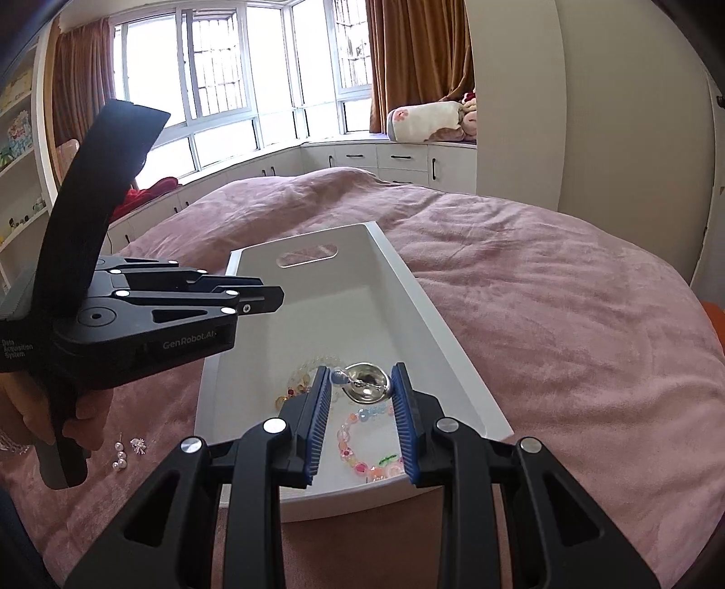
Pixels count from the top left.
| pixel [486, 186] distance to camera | 107 centimetres |
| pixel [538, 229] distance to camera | 47 centimetres |
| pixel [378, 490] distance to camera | 12 centimetres |
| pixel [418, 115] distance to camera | 131 centimetres |
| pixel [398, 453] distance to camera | 21 centimetres |
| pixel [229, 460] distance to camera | 6 centimetres |
